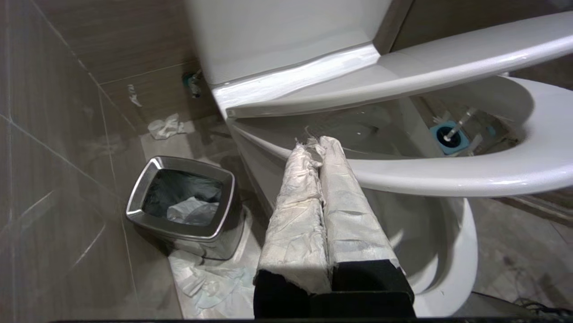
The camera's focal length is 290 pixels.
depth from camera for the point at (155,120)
About 1.050 m.
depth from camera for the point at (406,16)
About 1.064 m.
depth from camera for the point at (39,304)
About 0.357 m.
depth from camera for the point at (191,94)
About 1.006 m.
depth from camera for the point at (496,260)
About 0.946 m.
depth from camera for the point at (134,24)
About 0.741 m.
